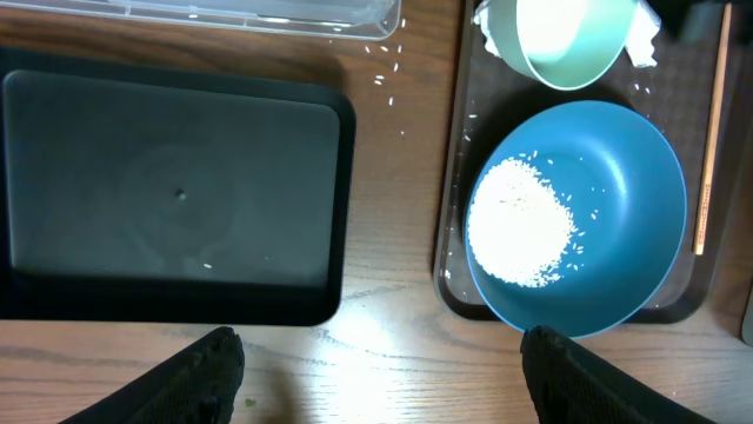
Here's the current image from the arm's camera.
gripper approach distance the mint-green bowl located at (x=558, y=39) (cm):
28.9
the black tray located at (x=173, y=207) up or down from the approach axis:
down
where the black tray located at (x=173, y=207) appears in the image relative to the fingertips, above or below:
above
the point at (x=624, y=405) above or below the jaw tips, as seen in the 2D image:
below
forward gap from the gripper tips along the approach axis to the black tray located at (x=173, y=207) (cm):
20.4
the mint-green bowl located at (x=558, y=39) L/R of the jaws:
right
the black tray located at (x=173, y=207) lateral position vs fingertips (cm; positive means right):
-16.5
